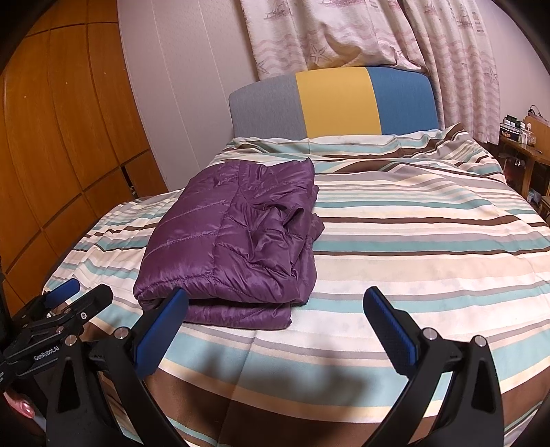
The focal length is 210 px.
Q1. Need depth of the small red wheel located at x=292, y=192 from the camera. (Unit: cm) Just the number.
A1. Not in frame.

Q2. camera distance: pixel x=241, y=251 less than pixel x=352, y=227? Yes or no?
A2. Yes.

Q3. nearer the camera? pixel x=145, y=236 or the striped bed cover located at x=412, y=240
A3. striped bed cover located at x=412, y=240

